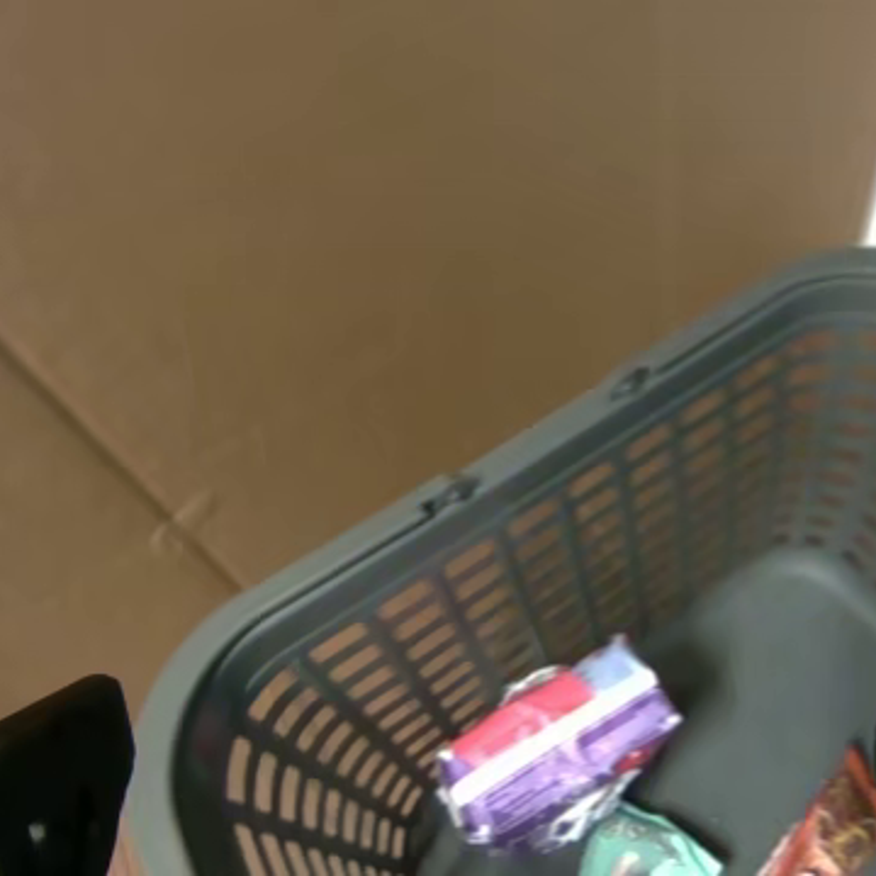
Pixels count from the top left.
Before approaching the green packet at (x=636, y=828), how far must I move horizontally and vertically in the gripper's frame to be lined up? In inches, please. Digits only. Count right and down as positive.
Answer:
(+3.1, +13.2)
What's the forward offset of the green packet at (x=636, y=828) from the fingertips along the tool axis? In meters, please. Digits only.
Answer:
0.242
